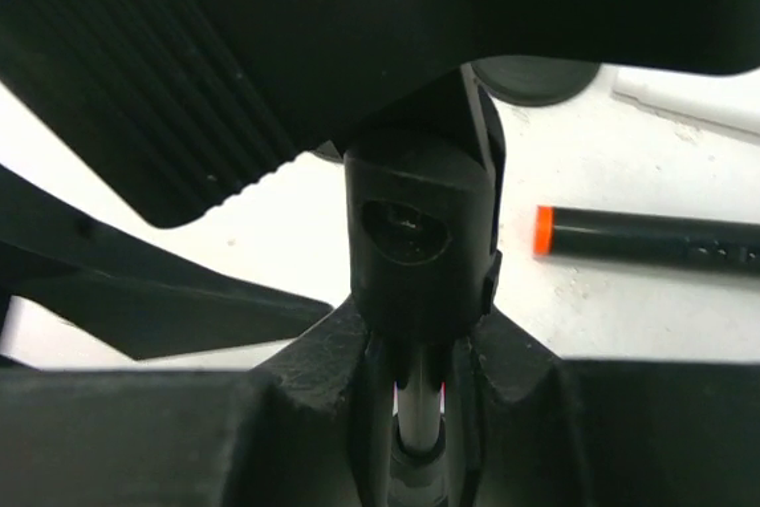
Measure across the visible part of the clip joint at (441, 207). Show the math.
Real size ≈ 2.4 cm
Opposite edges: (348, 213), (499, 204)
Size in pixels = √((499 - 348)² + (213 - 204)²) = 151 px
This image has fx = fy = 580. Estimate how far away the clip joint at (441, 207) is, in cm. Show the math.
Depth = focal length × real size / size in pixels = 580 × 2.4 / 151 = 9.2 cm
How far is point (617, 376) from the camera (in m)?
0.034
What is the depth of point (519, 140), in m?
0.427
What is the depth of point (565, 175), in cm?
41.6
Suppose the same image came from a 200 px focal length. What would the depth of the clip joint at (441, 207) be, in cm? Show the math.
Depth = focal length × real size / size in pixels = 200 × 2.4 / 151 = 3.2 cm
